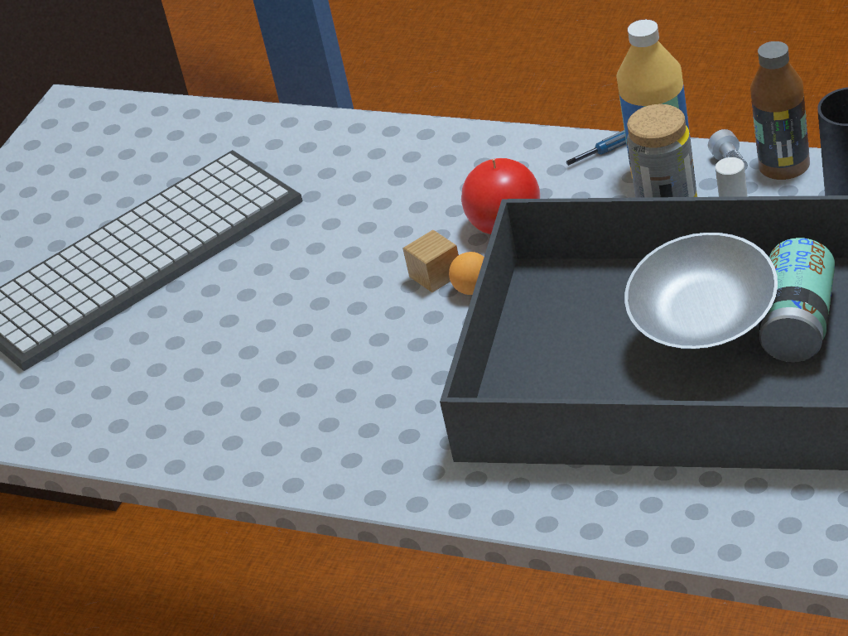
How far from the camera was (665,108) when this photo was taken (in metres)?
2.337

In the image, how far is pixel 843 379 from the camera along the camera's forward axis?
2166 mm

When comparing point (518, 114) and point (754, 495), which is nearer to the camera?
point (754, 495)

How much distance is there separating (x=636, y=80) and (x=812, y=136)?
4.632ft

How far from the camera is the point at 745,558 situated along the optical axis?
201.9 cm

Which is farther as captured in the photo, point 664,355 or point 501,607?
point 501,607

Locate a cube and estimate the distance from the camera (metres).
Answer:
(430, 260), 2.354 metres

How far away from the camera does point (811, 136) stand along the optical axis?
372.1cm

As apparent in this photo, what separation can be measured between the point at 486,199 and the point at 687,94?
5.089 feet

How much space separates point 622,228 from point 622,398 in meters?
0.213

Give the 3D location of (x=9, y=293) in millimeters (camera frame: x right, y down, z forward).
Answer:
(-434, -26, 2474)

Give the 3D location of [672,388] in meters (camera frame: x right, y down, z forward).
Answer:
(0.232, 0.066, 2.198)

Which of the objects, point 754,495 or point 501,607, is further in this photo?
point 501,607

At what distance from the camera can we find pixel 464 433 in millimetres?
2151

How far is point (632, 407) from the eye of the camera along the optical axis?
208.6cm

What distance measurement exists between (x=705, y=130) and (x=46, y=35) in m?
1.204

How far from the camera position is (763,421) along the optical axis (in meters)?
2.063

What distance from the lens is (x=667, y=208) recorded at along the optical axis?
2.307 meters

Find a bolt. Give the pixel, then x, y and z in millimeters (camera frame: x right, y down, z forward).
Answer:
[725,146], at (311, -178, 2443)
